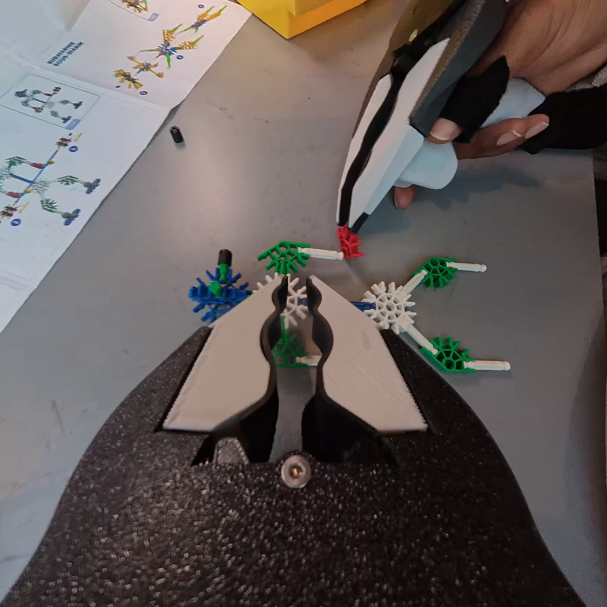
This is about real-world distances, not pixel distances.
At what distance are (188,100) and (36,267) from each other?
0.20m

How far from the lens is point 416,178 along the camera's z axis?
0.17 m

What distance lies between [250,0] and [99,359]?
0.39 metres

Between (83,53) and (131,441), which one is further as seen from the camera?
(83,53)

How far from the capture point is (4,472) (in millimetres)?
142

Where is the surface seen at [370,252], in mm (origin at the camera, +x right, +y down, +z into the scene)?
(53, -41, 208)

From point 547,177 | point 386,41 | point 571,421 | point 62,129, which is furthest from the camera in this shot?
point 386,41

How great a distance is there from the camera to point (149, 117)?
0.774ft

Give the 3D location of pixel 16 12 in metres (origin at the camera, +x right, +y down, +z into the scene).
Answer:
(-0.258, -0.262, 0.234)

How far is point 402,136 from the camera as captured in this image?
0.15 meters

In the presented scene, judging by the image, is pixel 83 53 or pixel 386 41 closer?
pixel 83 53

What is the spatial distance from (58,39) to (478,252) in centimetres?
44.6

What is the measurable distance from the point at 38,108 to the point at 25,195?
3.74 inches

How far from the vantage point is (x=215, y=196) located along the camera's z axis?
0.702ft

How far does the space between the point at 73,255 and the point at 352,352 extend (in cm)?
21.5

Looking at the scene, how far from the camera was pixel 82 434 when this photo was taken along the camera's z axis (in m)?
0.15

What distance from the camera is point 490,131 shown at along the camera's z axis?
179 millimetres

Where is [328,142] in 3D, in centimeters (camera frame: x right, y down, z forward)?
(2.3, -15.0, 24.4)

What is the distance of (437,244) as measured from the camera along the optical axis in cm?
21.5

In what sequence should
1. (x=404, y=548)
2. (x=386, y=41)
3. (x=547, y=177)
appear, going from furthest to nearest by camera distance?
(x=386, y=41), (x=547, y=177), (x=404, y=548)

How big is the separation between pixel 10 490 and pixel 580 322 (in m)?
0.38

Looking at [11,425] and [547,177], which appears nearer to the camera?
[11,425]

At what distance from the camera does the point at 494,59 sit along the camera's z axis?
5.41 inches
